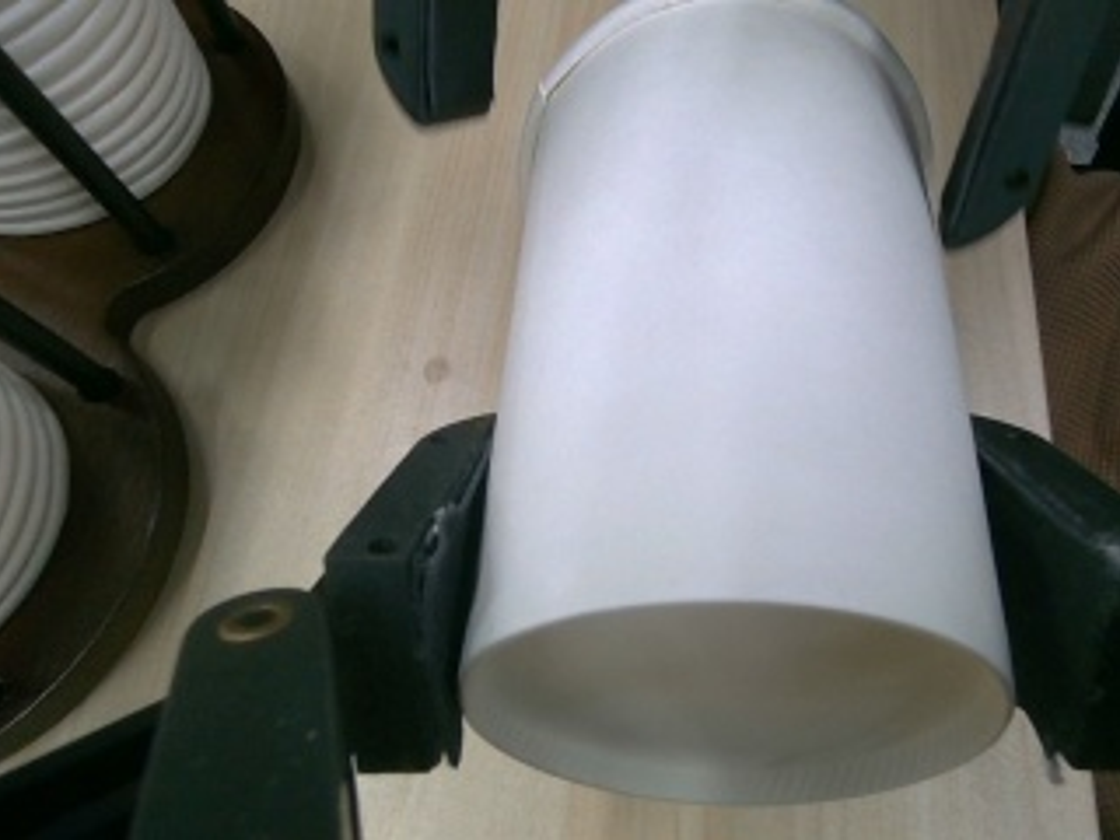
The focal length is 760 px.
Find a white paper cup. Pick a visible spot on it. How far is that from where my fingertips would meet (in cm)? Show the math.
Where the fingertips would meet: at (716, 470), depth: about 11.4 cm
White paper cup: at (736, 638), depth: about 6.2 cm
Forward = object depth - fingertip depth = 6.2 - 11.4 = -5.2 cm
Right of the fingertips: about -0.3 cm
Down from the fingertips: about 1.0 cm
Distance = sqrt(forward^2 + right^2 + down^2) = sqrt((-5.2)^2 + (-0.3)^2 + 1.0^2) = 5.3 cm
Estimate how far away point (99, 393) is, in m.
0.161
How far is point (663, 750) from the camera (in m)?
0.087
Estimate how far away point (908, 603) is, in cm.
6.0
